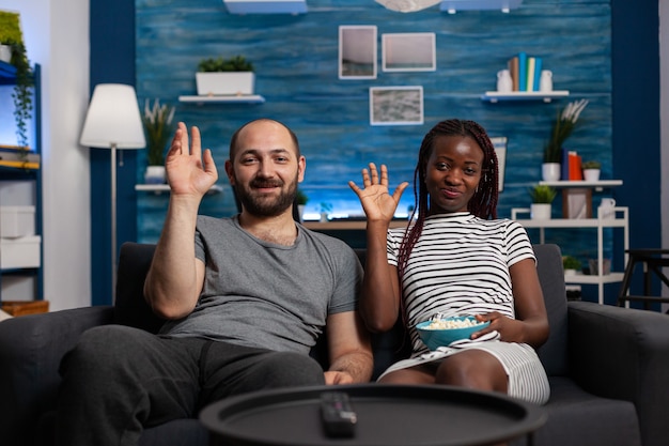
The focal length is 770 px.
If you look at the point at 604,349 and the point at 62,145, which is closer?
the point at 604,349

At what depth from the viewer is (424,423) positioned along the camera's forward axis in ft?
3.68

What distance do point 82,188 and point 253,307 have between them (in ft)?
11.7

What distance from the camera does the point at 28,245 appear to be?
4285mm

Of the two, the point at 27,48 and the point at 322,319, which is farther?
the point at 27,48

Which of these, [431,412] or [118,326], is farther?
[118,326]

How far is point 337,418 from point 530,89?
4275mm

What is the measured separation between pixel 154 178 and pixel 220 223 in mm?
3162

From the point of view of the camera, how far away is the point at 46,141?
4.59 metres

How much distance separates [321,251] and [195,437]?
0.62 m

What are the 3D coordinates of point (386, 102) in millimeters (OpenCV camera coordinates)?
(349, -813, 5188)

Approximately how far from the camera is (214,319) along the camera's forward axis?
1.88 metres

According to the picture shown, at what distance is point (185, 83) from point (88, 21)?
0.79m

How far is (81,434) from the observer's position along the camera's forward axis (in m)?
1.48

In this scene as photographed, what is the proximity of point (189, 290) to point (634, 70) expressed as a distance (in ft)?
13.7

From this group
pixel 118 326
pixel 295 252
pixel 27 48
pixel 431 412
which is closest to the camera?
pixel 431 412

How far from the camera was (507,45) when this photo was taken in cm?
514

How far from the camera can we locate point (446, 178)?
6.77ft

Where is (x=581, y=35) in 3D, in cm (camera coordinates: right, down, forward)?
(165, -124, 513)

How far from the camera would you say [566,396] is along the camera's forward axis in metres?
1.85

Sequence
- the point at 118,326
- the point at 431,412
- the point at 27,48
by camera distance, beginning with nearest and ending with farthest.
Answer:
1. the point at 431,412
2. the point at 118,326
3. the point at 27,48

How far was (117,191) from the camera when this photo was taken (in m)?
5.27

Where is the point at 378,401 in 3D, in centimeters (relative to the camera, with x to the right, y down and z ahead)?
(7, 29, 125)
